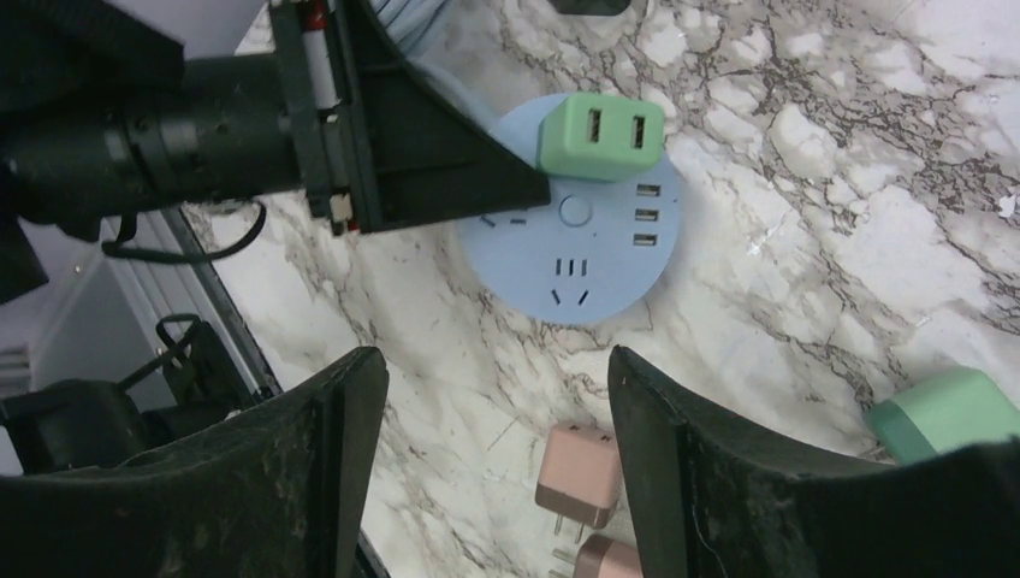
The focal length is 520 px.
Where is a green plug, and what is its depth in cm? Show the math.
Pixel: (604, 137)
Edges: (540, 130), (663, 144)
Size in the image = √((663 − 540)² + (144 − 130)²) = 124 px
Physical size ≈ 5.0 cm
Depth = focal length × physical size / size in the image = 520 × 5.0 / 124 = 21.0 cm
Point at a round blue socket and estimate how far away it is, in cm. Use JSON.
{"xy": [568, 258], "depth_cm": 24.8}
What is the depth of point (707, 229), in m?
0.271
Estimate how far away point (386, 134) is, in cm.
20.9
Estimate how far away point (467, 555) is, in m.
0.331
